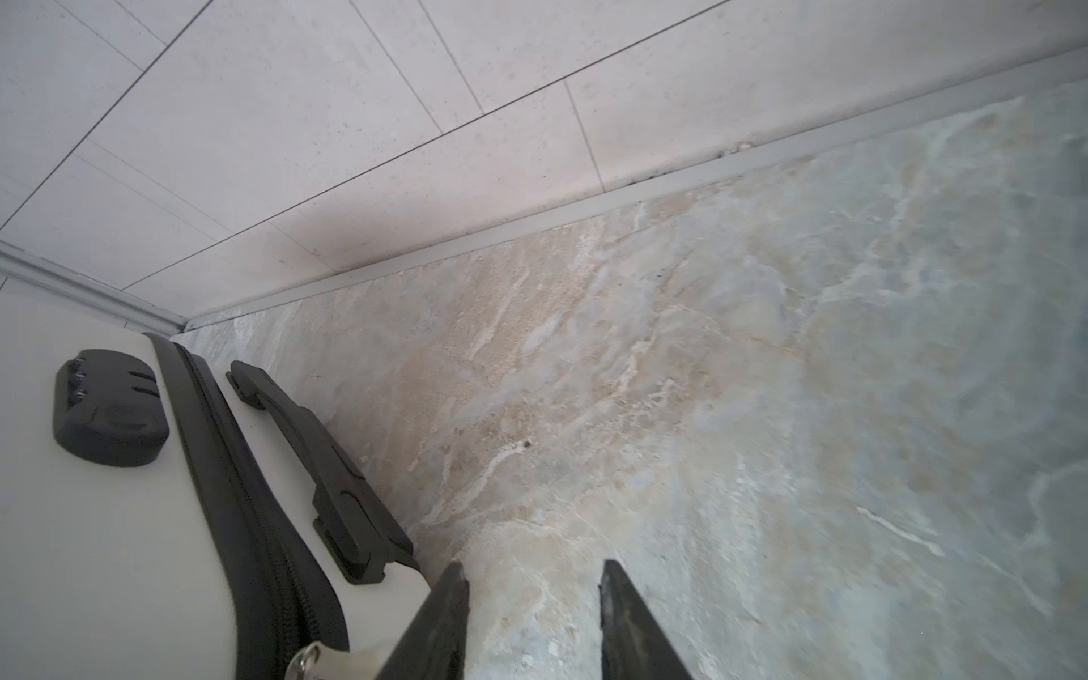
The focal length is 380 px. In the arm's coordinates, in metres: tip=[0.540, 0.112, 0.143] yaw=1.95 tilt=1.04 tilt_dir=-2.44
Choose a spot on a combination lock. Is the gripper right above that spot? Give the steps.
Combination lock: pixel (109, 412)
Where the gripper would land: (635, 584)
Gap right in the image: about -0.173 m
Gap up in the image: about 0.061 m
Image right, in the arm's axes = (cos(yaw), sin(yaw)) = (cos(1.95), sin(1.95)) = (-0.370, 0.929)
Image up, in the arm's axes = (-sin(yaw), cos(yaw)) = (-0.929, -0.370)
Move = gap right * image right + gap up * image up = -0.173 * (-0.370, 0.929) + 0.061 * (-0.929, -0.370) = (0.007, -0.183) m
New position = tip + move = (0.540, 0.112) + (0.007, -0.183) = (0.547, -0.071) m
Distance to move = sqrt(0.007^2 + (-0.183)^2) = 0.183 m
Lined up (within 0.02 m)? 0.183 >= 0.02, so no
